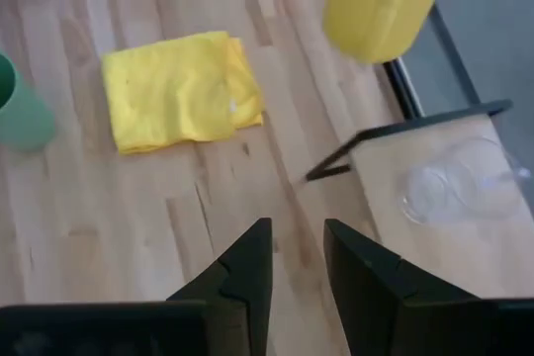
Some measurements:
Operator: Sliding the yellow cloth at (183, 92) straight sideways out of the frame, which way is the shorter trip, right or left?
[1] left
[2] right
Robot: 1
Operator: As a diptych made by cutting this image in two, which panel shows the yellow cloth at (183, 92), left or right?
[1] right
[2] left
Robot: 2
